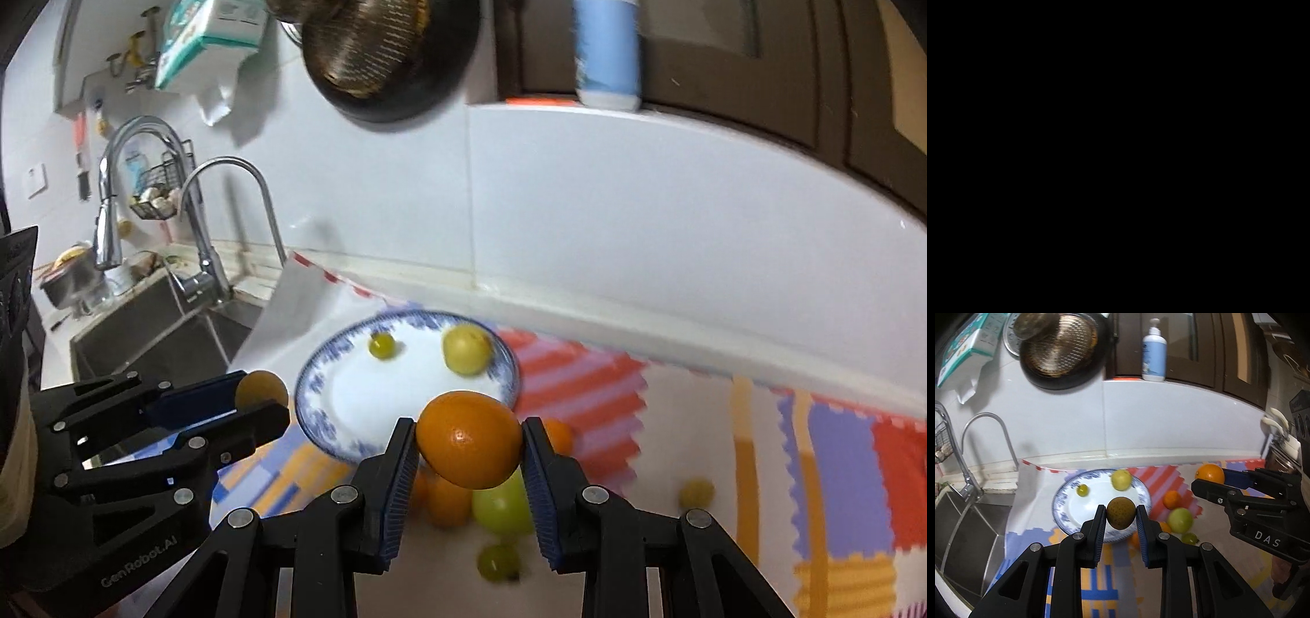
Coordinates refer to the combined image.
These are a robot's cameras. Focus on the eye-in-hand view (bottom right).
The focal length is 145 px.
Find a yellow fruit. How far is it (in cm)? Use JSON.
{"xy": [1121, 480], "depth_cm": 31.9}
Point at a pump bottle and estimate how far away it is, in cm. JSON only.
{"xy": [1153, 355], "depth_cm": 25.5}
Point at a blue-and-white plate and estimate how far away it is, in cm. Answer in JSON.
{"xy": [1066, 501], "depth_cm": 30.8}
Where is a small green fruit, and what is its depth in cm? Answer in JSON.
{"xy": [1190, 538], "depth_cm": 20.8}
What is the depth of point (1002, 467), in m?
0.372
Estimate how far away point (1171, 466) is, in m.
0.412
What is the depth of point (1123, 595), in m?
0.154
